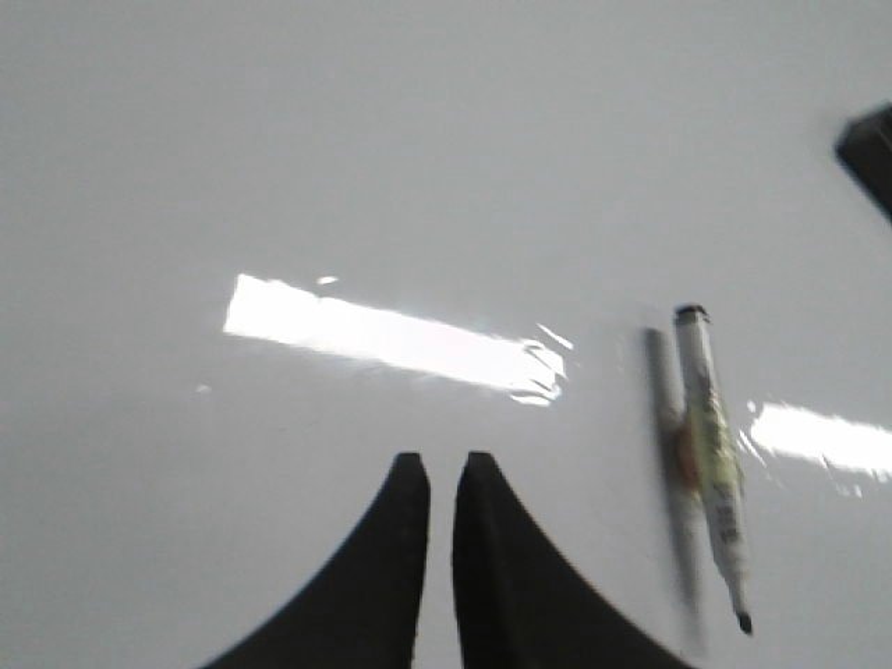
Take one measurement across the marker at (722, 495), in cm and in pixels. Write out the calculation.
True size ≈ 13.8 cm
Endpoints: (684, 307), (751, 633)
Size in pixels = √((751 - 684)² + (633 - 307)²) = 333 px
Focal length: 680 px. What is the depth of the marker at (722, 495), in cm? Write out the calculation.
Depth = focal length · true size / size in pixels = 680 · 13.8 / 333 = 28.2 cm
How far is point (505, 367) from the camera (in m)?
0.286
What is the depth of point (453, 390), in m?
0.271
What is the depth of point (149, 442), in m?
0.223
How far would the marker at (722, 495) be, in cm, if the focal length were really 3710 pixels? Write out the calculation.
Depth = focal length · true size / size in pixels = 3710 · 13.8 / 333 = 153.7 cm
